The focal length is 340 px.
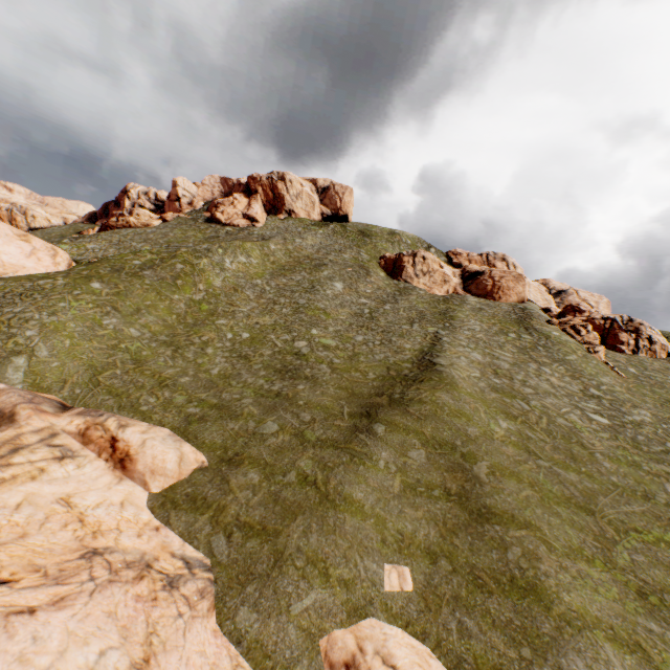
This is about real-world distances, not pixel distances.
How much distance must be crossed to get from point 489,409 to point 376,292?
2879 centimetres

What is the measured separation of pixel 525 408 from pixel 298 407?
16388 millimetres

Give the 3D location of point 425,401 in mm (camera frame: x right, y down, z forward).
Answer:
(6128, 4499, 22672)

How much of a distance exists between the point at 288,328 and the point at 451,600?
2729cm

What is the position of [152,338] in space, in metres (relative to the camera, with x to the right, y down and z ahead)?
(-15.86, 0.32, 29.08)

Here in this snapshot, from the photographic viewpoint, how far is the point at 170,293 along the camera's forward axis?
3541 centimetres

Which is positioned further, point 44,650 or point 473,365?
point 473,365

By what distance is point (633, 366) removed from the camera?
3688 cm

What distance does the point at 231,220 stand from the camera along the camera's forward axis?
72.4 meters

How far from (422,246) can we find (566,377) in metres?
53.7

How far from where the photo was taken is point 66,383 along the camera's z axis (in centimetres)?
2159

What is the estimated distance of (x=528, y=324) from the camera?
40.6 meters

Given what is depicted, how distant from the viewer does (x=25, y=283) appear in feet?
98.0

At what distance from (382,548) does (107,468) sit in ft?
41.3

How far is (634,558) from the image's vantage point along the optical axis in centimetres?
1398

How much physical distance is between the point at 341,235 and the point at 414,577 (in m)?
68.4

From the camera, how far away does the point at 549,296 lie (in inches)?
2864

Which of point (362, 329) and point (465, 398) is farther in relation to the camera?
point (362, 329)

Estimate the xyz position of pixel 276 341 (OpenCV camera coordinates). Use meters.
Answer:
(-5.65, 0.66, 32.56)

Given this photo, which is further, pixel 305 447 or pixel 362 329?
pixel 362 329

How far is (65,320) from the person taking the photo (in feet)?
85.2

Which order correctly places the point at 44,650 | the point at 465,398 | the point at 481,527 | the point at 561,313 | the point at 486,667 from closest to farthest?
the point at 44,650
the point at 486,667
the point at 481,527
the point at 465,398
the point at 561,313

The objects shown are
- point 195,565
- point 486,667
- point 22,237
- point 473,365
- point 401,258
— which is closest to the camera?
point 486,667
